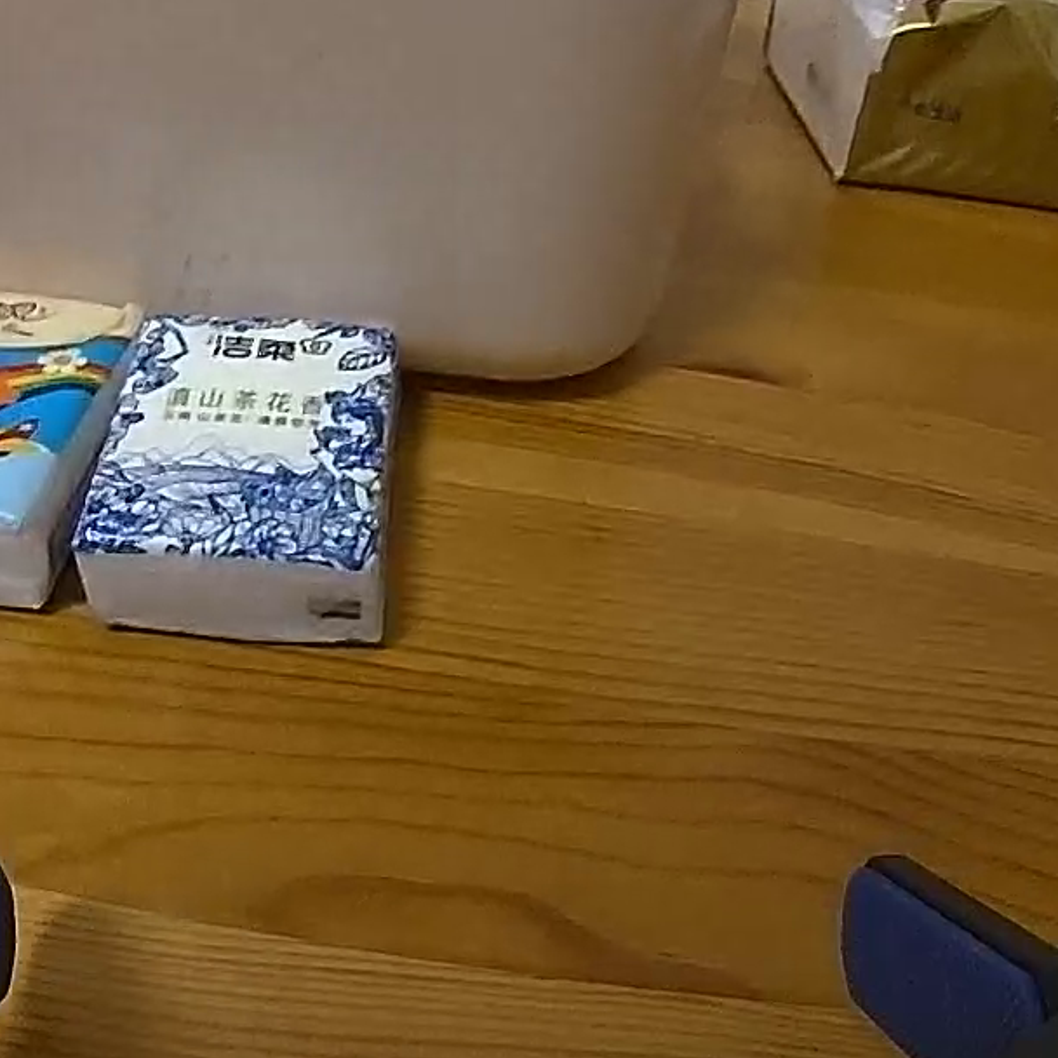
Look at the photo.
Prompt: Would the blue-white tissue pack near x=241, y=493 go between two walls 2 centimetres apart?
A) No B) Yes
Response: A

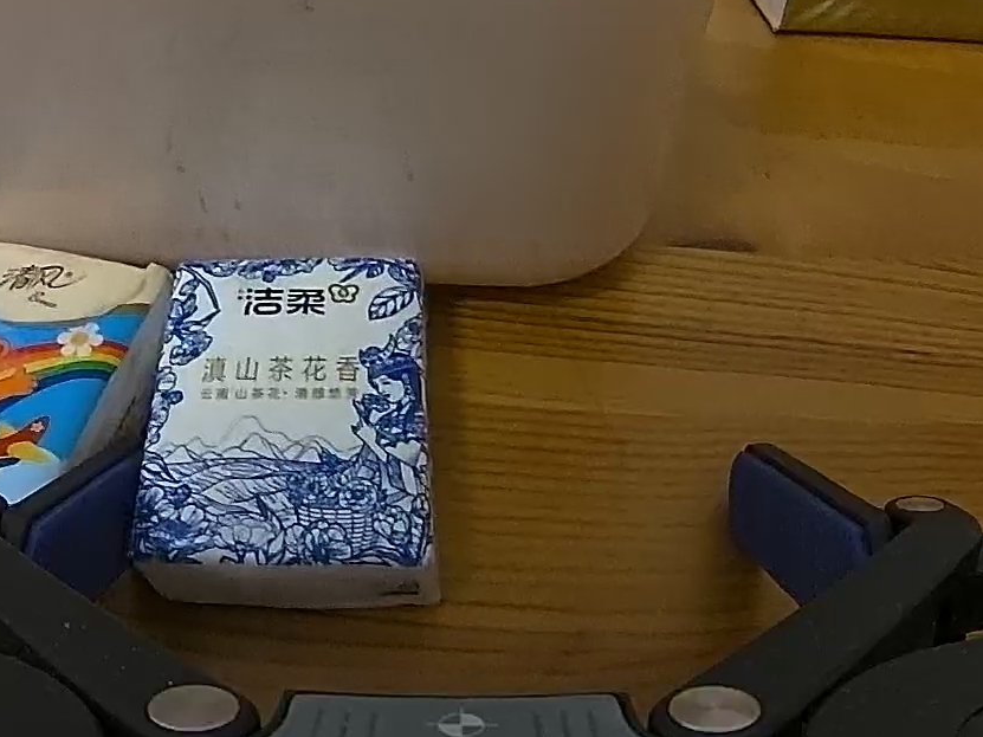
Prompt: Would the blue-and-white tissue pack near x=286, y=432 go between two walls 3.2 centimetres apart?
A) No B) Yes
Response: A

